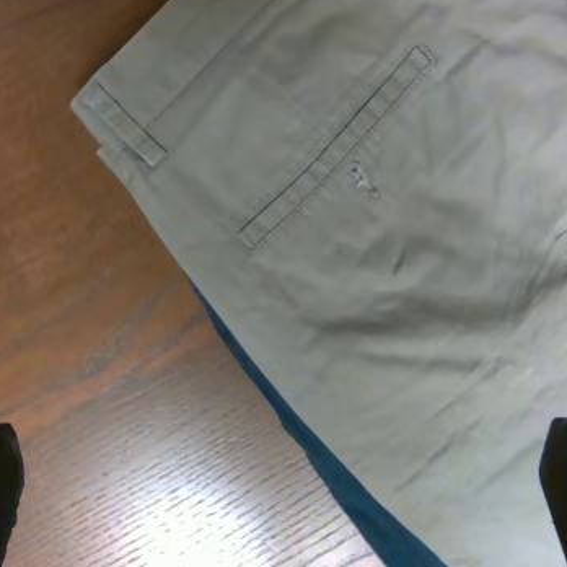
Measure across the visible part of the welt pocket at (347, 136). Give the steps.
True size: about 13.7 cm
Edge pixels: (244, 244), (429, 51)
Size in pixels = sqrt((429 - 244)^2 + (244 - 51)^2) = 267 px
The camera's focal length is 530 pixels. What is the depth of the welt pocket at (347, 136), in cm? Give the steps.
Distance from the camera = focal length * true size / size in pixels = 530 * 13.7 / 267 = 27.2 cm
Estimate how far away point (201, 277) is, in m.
0.270
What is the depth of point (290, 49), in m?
0.267
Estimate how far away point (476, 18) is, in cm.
26.6
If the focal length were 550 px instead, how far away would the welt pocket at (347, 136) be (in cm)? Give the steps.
Distance from the camera = focal length * true size / size in pixels = 550 * 13.7 / 267 = 28.2 cm
